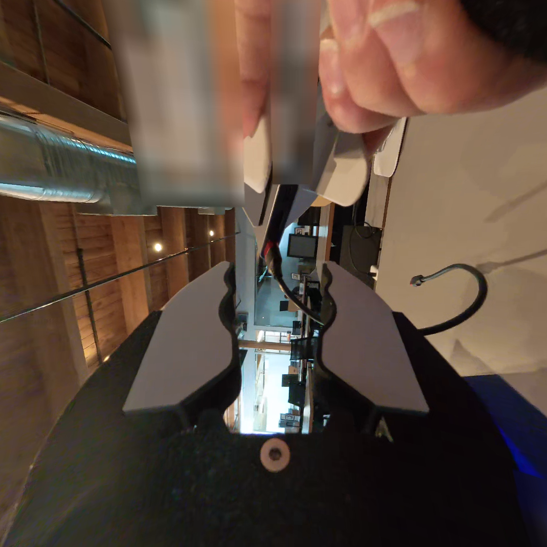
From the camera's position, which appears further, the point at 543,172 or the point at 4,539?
the point at 543,172

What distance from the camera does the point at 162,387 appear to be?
65 mm

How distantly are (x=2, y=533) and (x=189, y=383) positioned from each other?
12.749ft

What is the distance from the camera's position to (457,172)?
0.937 feet

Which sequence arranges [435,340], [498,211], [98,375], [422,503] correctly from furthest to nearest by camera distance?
[435,340] > [498,211] > [98,375] > [422,503]

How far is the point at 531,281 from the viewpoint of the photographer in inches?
7.19

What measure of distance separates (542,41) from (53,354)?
3347mm

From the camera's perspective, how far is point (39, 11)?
7.929ft

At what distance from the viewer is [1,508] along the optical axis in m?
2.151

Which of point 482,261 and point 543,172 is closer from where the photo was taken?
point 543,172

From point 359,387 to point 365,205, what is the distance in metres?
2.181

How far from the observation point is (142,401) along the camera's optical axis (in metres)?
0.062

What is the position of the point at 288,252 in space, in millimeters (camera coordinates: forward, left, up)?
(2677, -164, 212)

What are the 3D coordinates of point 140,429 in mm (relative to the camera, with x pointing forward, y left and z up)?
(56, 30, -36)

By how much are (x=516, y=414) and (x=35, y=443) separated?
3.737m

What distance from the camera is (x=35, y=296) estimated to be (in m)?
2.291

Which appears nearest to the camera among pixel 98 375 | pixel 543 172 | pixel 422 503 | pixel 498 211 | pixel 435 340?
pixel 422 503

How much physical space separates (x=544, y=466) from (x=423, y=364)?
0.647 feet

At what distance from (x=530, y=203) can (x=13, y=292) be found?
3252 millimetres

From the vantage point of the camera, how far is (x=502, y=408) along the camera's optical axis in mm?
197

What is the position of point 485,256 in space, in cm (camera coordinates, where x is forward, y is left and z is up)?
(23.0, -20.0, 1.6)

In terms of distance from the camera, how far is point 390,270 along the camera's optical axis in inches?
18.45

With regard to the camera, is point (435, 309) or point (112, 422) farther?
point (435, 309)
